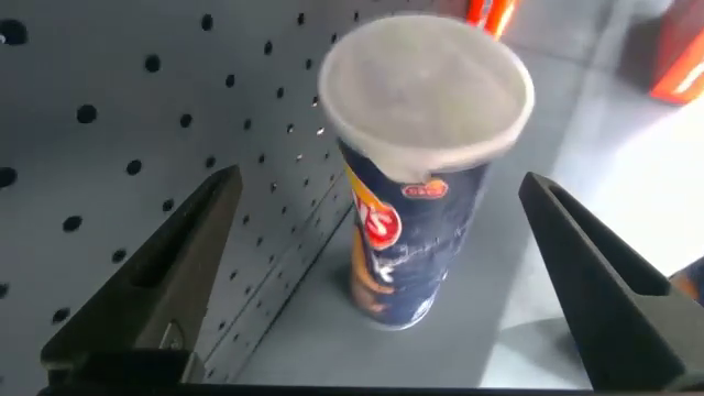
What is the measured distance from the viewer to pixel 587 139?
1.304 ft

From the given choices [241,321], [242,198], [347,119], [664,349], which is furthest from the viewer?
[241,321]

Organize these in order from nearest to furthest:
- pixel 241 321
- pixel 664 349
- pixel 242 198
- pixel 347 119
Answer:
pixel 664 349 → pixel 347 119 → pixel 242 198 → pixel 241 321

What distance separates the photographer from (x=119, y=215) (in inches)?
5.06

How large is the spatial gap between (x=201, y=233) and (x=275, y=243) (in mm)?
140

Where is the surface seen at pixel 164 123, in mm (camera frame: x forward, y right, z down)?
(130, -68, -29)

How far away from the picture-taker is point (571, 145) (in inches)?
15.45

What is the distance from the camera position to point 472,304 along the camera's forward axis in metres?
0.29

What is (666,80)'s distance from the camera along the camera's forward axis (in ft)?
1.28

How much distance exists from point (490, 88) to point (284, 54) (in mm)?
100

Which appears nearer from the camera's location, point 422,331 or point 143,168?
point 143,168

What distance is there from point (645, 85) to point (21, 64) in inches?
22.50

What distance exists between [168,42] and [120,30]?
0.053ft

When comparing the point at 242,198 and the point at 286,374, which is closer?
the point at 242,198

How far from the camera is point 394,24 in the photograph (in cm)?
13.0

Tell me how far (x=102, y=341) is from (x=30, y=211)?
64 millimetres

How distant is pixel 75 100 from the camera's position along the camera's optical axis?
4.00 inches

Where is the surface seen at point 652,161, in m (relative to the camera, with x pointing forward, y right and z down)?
(0.378, 0.314, -0.045)

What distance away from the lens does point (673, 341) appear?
6.8 centimetres

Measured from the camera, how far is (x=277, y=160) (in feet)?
0.65

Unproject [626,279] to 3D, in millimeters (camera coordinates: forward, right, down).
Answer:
(84, 64, 18)

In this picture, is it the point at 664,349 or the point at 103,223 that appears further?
the point at 103,223

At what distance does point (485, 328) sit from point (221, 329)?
0.19 metres
